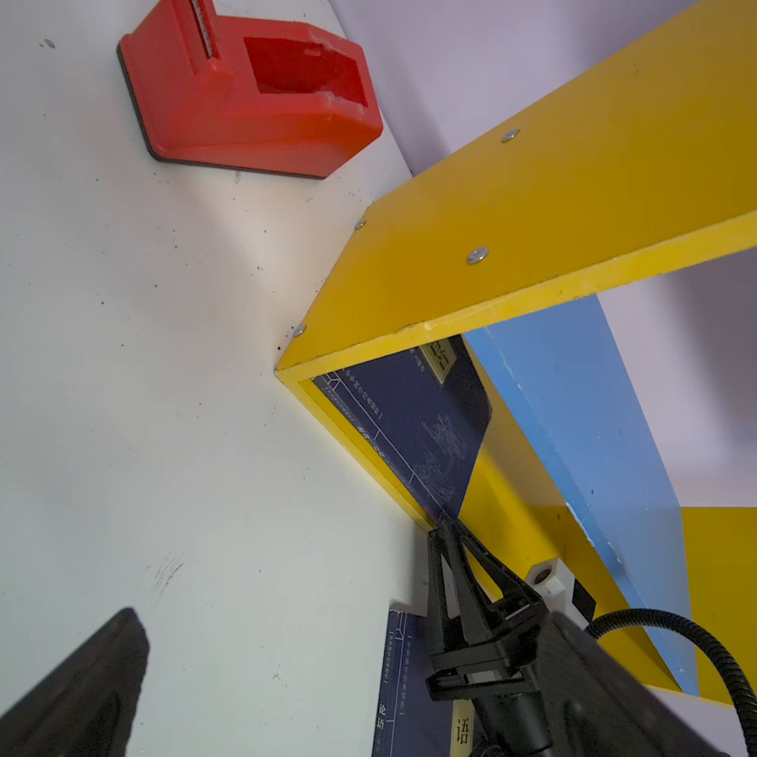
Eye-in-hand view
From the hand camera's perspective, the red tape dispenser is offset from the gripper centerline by 0.12 m up.
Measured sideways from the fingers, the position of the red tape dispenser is 0.05 m to the left.
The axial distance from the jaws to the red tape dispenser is 0.22 m.
